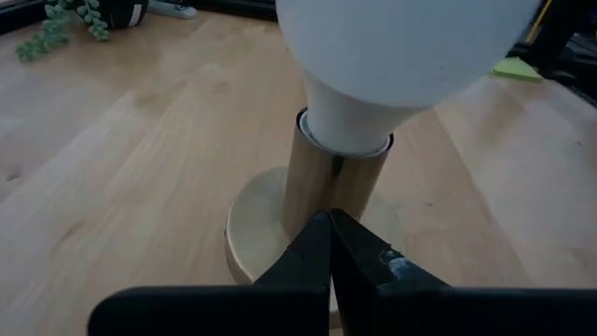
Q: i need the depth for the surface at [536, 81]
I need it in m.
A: about 0.445 metres
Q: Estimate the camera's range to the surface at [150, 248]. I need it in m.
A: about 0.151 metres
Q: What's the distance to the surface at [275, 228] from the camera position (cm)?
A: about 14.9 centimetres
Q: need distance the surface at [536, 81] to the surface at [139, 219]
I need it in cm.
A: about 54.6 centimetres
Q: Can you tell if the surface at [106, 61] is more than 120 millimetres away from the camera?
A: yes
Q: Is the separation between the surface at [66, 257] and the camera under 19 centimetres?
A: yes
